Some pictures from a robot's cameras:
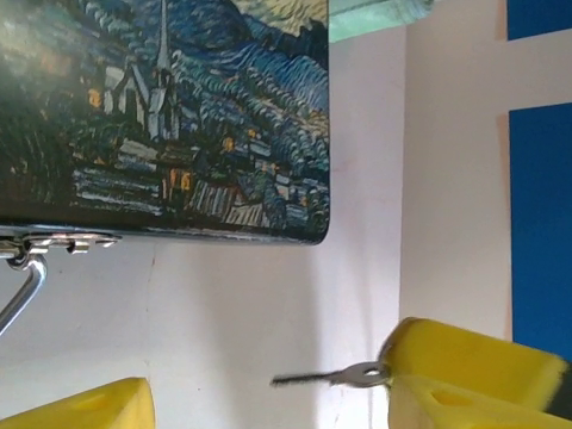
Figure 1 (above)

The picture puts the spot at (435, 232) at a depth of 68.7cm.
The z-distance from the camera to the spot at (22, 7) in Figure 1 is 8.2cm.
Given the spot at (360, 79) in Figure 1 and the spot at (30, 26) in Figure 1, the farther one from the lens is the spot at (360, 79) in Figure 1.
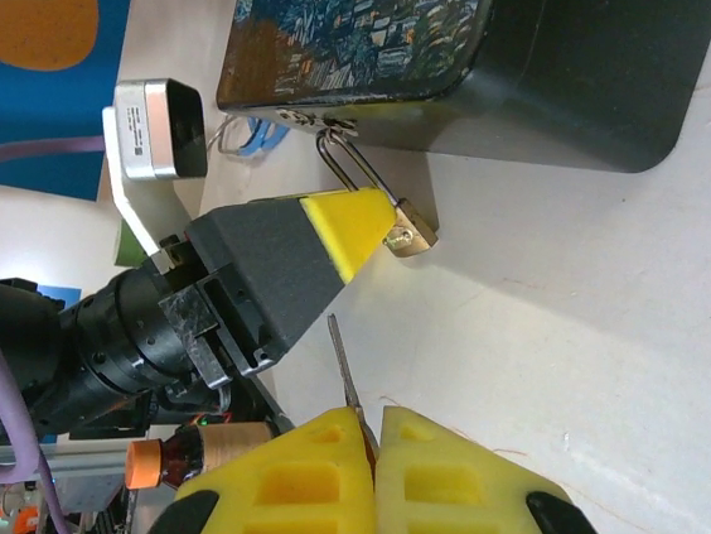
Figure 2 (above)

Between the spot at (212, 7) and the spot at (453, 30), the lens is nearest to the spot at (453, 30).
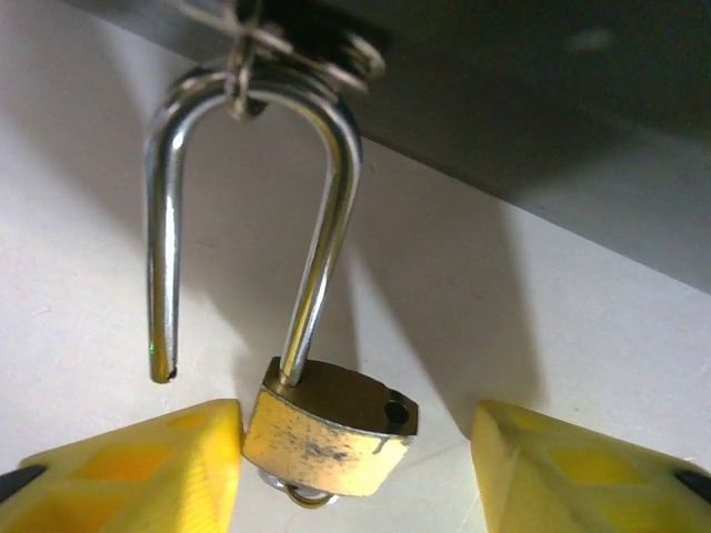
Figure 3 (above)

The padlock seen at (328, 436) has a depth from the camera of 7.5cm.
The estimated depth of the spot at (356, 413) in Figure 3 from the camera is 7.7cm.
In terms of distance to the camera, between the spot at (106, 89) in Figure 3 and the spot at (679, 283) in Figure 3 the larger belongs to the spot at (106, 89) in Figure 3.
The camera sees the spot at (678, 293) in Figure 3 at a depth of 8.4cm.
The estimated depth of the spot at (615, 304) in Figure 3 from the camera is 8.6cm.
